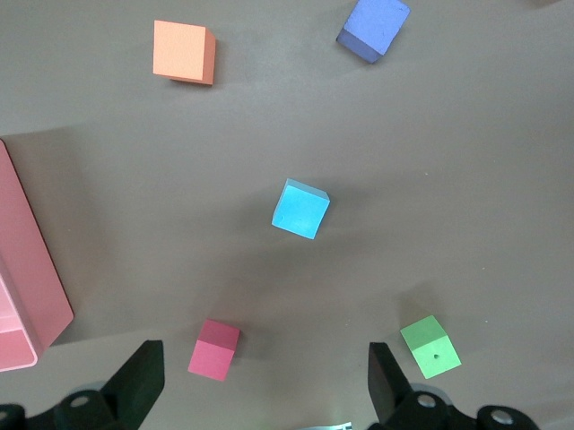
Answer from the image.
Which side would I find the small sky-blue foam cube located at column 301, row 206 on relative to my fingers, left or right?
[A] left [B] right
[B]
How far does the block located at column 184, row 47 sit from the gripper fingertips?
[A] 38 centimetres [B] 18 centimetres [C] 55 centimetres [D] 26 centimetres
[A]
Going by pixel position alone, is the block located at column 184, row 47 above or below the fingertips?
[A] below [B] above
[B]
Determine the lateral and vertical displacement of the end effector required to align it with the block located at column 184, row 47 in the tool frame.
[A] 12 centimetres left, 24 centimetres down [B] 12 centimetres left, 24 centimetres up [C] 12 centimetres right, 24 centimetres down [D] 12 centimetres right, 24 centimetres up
[B]
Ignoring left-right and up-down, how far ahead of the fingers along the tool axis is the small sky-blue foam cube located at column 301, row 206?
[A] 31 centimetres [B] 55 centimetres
[A]
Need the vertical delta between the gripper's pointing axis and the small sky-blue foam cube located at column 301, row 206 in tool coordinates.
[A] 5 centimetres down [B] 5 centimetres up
[B]
